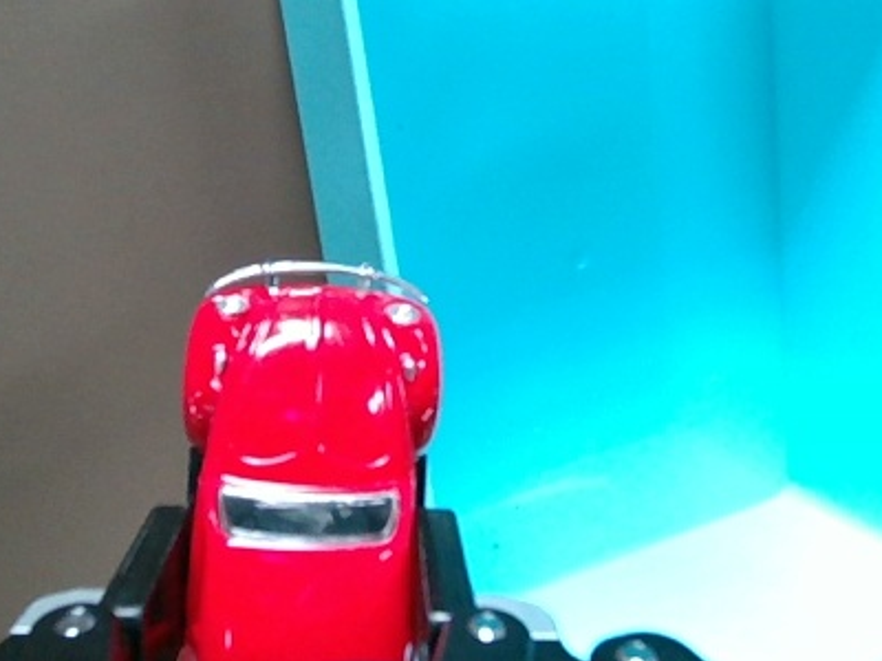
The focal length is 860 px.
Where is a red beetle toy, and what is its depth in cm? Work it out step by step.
Pixel: (309, 369)
Opposite edges: (194, 514), (412, 522)
Apparent size = sqrt((412 - 194)^2 + (522 - 514)^2) = 218 px
True size ≈ 3.5 cm
Distance from the camera = focal length * true size / apparent size = 860 * 3.5 / 218 = 13.8 cm
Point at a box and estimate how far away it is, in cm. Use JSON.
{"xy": [653, 49], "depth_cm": 37.0}
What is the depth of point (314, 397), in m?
0.140
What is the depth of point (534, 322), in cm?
37.4
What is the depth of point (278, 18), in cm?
29.7
